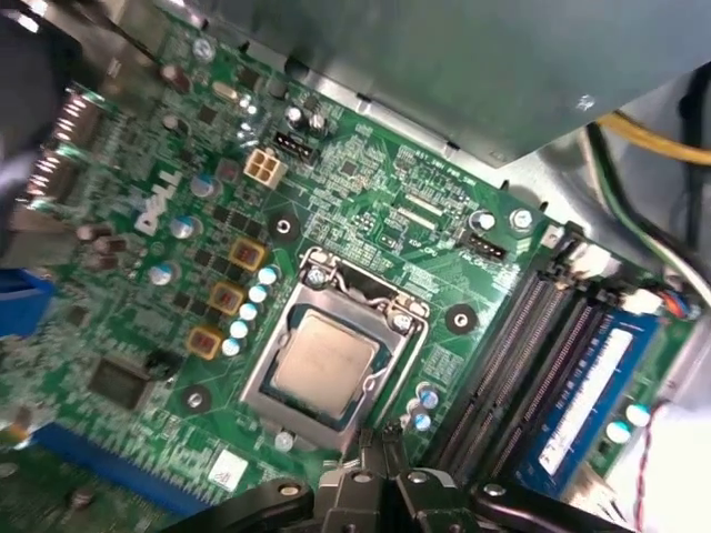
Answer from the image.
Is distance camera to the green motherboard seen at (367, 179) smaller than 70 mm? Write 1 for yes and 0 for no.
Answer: 0
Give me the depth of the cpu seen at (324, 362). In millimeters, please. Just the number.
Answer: 163
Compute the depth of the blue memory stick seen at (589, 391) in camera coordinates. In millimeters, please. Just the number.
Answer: 149
